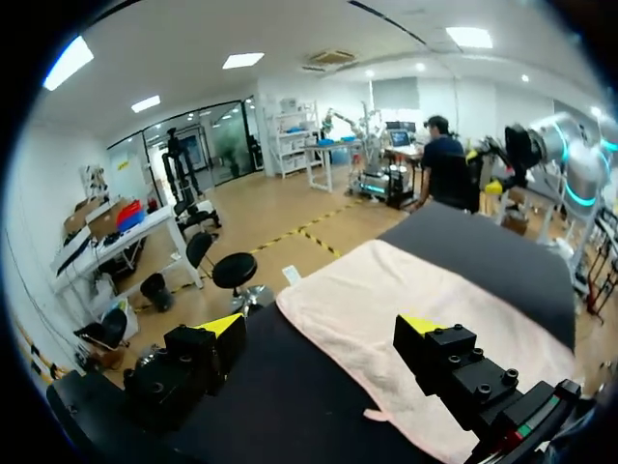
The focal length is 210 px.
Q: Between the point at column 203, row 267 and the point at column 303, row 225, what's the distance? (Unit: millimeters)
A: 1151 mm
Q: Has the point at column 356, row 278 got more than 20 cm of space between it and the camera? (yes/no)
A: yes
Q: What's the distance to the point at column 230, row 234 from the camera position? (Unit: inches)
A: 90.3 in
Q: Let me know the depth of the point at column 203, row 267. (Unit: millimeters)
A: 1787 mm
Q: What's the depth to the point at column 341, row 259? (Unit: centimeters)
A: 50.5 cm
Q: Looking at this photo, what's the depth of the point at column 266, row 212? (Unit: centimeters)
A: 266.8 cm
